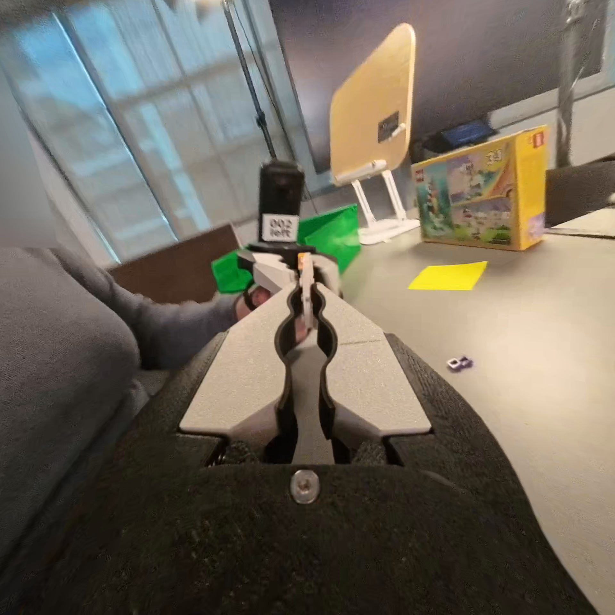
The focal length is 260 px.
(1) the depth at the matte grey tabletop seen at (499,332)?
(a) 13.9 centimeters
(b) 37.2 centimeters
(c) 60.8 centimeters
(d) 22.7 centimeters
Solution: (d)
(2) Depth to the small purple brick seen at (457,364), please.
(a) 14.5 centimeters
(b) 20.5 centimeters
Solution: (b)
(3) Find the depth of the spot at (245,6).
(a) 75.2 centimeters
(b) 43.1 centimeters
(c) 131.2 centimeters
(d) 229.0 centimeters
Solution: (d)
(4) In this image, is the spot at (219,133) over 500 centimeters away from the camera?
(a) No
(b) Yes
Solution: (a)
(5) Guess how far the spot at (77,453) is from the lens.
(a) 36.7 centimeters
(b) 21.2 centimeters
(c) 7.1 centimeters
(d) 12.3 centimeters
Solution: (b)
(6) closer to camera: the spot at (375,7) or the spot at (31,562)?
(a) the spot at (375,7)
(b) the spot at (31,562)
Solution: (b)
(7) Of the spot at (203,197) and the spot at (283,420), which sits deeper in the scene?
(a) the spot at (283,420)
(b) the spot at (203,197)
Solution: (b)
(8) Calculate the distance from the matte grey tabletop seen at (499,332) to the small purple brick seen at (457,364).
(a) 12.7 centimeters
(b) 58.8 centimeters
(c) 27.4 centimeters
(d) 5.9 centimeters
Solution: (d)
